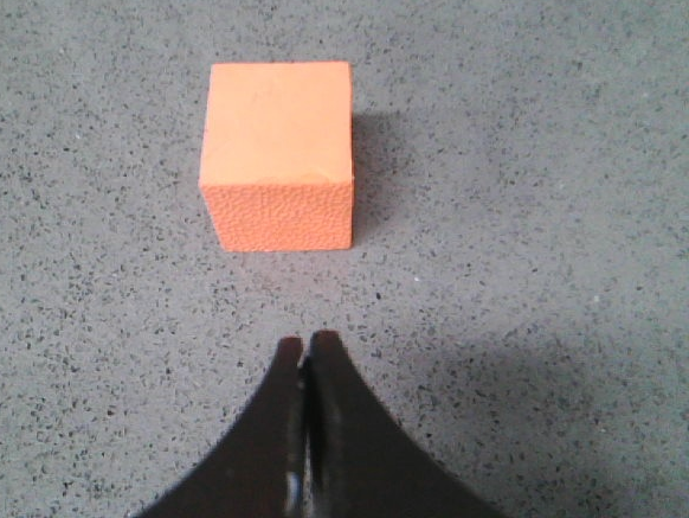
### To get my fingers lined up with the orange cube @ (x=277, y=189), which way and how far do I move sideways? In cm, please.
Left by 1.5 cm

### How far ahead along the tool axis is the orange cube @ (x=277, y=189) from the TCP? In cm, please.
Approx. 11.9 cm

